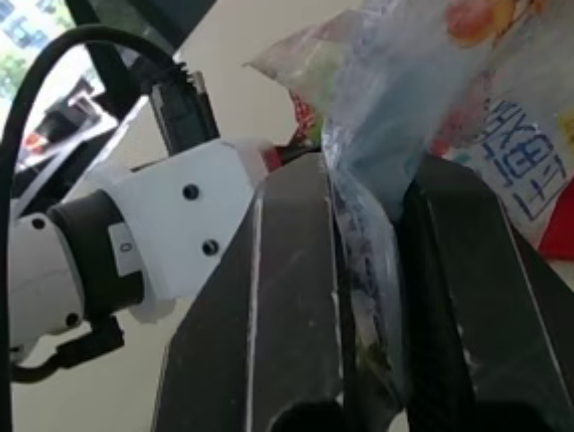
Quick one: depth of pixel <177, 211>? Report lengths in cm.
27.5 cm
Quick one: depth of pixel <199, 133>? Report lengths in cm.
29.0 cm
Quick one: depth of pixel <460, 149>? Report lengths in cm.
9.9 cm
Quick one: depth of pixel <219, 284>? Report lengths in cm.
6.8 cm
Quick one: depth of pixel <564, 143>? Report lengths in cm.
11.2 cm
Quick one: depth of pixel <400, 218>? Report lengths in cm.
7.9 cm
